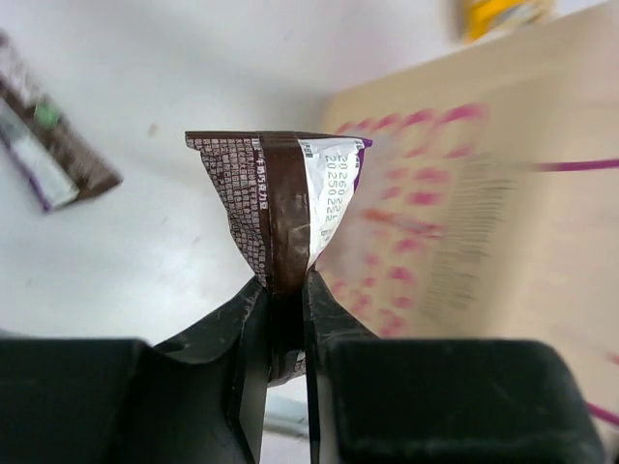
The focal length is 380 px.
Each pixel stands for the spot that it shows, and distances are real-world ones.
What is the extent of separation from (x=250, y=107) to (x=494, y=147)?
0.772 ft

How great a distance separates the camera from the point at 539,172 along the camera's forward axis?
0.152 m

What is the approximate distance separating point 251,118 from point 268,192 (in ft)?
0.853

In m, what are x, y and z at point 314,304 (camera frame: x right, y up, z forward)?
(0.003, -0.019, 0.105)

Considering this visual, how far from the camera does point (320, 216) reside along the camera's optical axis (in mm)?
122

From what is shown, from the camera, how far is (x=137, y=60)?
30.9cm

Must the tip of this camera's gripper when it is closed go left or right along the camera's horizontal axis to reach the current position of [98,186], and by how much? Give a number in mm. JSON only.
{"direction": "left", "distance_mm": 160}

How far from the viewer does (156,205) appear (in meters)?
0.337

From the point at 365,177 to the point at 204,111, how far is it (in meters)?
0.161

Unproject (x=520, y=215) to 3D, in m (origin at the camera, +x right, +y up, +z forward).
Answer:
(0.090, 0.009, 0.155)

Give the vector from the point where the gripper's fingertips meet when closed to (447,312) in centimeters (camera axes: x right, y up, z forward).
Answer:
(7.4, -2.0, 2.9)

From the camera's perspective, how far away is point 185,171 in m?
0.341

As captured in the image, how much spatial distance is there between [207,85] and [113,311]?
21.9 cm

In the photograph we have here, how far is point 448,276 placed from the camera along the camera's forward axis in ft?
0.597

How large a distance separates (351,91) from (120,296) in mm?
282

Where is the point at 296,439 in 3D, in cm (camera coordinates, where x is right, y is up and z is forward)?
(-0.7, -24.1, 44.7)

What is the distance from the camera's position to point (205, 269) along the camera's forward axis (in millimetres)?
366

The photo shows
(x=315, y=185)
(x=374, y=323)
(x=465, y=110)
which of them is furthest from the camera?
(x=374, y=323)

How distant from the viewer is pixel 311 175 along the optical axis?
11.8cm

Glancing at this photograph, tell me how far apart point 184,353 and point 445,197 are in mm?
164

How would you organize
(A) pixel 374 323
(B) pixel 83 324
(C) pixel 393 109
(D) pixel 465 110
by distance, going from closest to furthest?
1. (D) pixel 465 110
2. (A) pixel 374 323
3. (C) pixel 393 109
4. (B) pixel 83 324

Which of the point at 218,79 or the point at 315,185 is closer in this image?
the point at 315,185

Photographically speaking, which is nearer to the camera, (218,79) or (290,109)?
(218,79)

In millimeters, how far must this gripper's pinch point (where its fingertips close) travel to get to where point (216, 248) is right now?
230

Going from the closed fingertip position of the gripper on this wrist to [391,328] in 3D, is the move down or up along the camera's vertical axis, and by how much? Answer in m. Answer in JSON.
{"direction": "down", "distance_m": 0.035}

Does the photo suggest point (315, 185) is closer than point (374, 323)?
Yes

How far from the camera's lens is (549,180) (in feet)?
0.485
